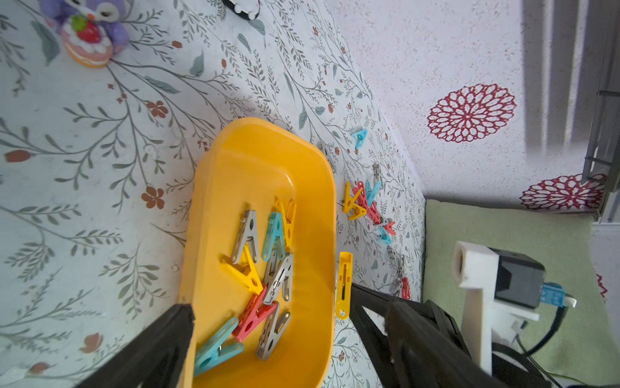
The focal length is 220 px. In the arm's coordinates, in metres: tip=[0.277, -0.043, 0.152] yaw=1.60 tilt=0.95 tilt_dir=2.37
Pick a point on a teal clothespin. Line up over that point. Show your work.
Teal clothespin: at (211, 356)
Going straight down, the gripper lands at: (180, 268)
Offset right in the picture ≈ 0.027 m
Offset up in the picture ≈ -0.075 m
Picture right, in the arm's axes = (cos(yaw), sin(yaw)) = (cos(1.60), sin(1.60)) = (-0.029, 1.000)
Picture up, in the arm's axes = (-sin(yaw), cos(yaw)) = (-1.000, -0.029)
Move = offset right · picture right + offset up · picture up = 0.027 · (-0.029, 1.000) + (-0.075) · (-1.000, -0.029) = (0.074, 0.029) m
Target = tip + move = (0.277, -0.043) + (0.074, 0.029) = (0.351, -0.014) m
Length of the move = √(0.074² + 0.029²) = 0.079 m
Lined up already (within 0.02 m)? 0.079 ≥ 0.02, so no
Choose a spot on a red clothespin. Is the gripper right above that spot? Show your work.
Red clothespin: at (257, 310)
Going straight down, the gripper lands at: (180, 268)
Offset right in the picture ≈ 0.079 m
Offset up in the picture ≈ -0.051 m
Picture right, in the arm's axes = (cos(yaw), sin(yaw)) = (cos(1.60), sin(1.60)) = (-0.029, 1.000)
Picture up, in the arm's axes = (-sin(yaw), cos(yaw)) = (-1.000, -0.029)
Move = offset right · picture right + offset up · picture up = 0.079 · (-0.029, 1.000) + (-0.051) · (-1.000, -0.029) = (0.049, 0.080) m
Target = tip + move = (0.277, -0.043) + (0.049, 0.080) = (0.326, 0.037) m
Length of the move = √(0.049² + 0.080²) = 0.094 m
Lined up (within 0.02 m)? 0.094 ≥ 0.02, so no
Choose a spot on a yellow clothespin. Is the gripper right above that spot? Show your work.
Yellow clothespin: at (349, 204)
Going straight down, the gripper lands at: (180, 268)
Offset right in the picture ≈ 0.284 m
Offset up in the picture ≈ 0.071 m
Picture right, in the arm's axes = (cos(yaw), sin(yaw)) = (cos(1.60), sin(1.60)) = (-0.029, 1.000)
Picture up, in the arm's axes = (-sin(yaw), cos(yaw)) = (-1.000, -0.029)
Move = offset right · picture right + offset up · picture up = 0.284 · (-0.029, 1.000) + 0.071 · (-1.000, -0.029) = (-0.079, 0.282) m
Target = tip + move = (0.277, -0.043) + (-0.079, 0.282) = (0.198, 0.239) m
Length of the move = √((-0.079)² + 0.282²) = 0.293 m
Lined up (within 0.02 m)? 0.293 ≥ 0.02, so no
